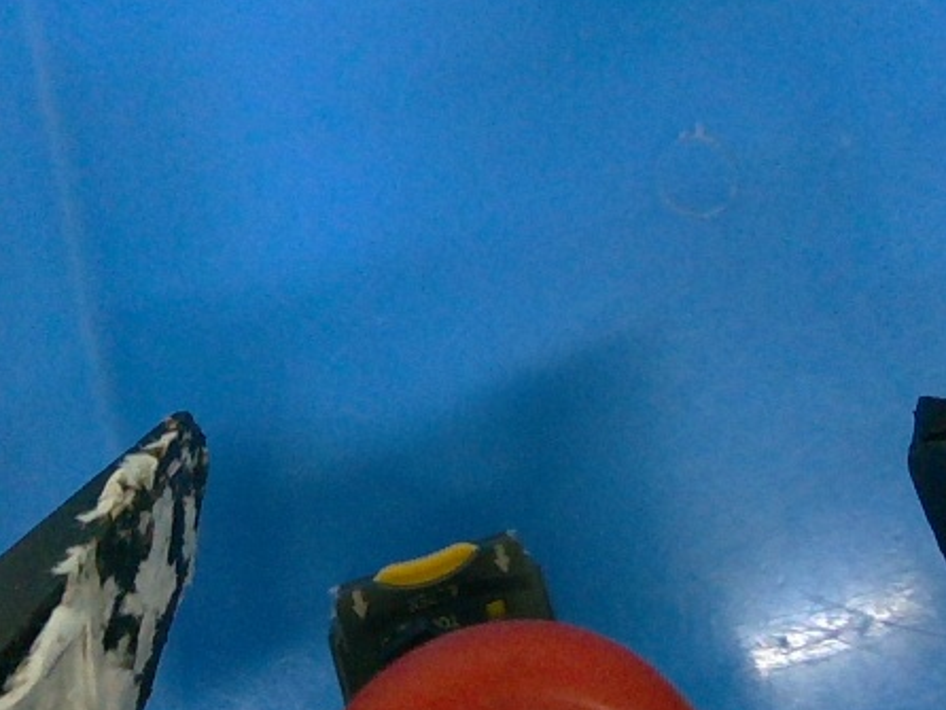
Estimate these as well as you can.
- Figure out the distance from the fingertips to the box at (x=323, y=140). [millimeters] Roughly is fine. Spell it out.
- eighty millimetres
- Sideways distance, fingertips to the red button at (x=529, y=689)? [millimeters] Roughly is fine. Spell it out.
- left five millimetres
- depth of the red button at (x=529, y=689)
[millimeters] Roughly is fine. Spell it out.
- seventy-one millimetres
